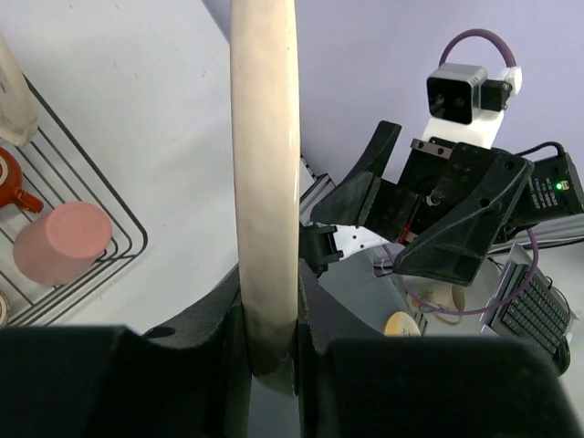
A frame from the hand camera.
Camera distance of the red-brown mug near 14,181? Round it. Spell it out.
sixteen inches
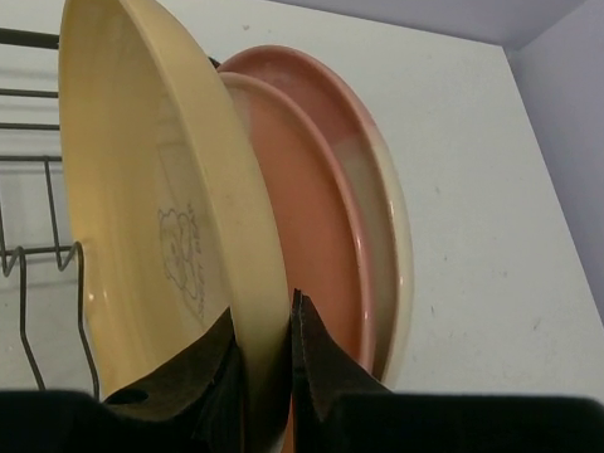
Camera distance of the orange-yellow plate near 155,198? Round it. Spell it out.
eight inches
